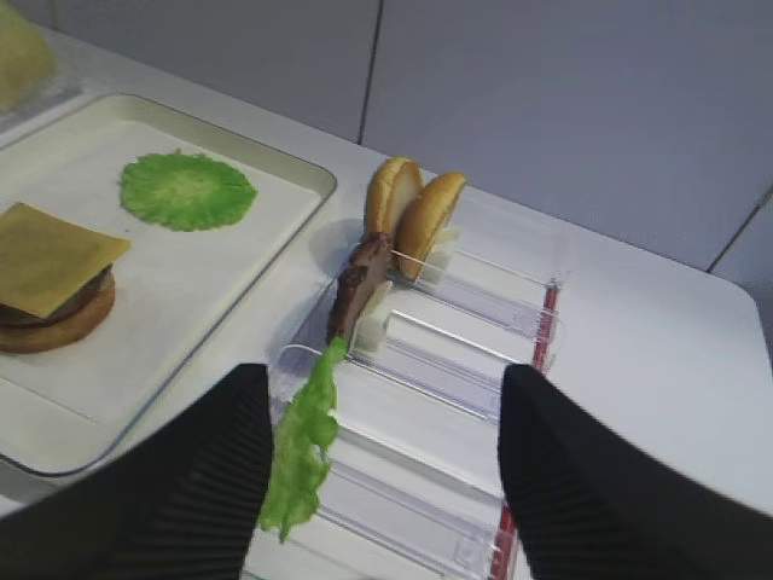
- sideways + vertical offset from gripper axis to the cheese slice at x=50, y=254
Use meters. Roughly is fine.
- left: 0.22 meters, then down: 0.07 meters
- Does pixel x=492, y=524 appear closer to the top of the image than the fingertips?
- no
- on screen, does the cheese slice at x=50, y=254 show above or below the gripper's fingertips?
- above
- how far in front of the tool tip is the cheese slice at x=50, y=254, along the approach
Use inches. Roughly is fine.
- ~10 inches
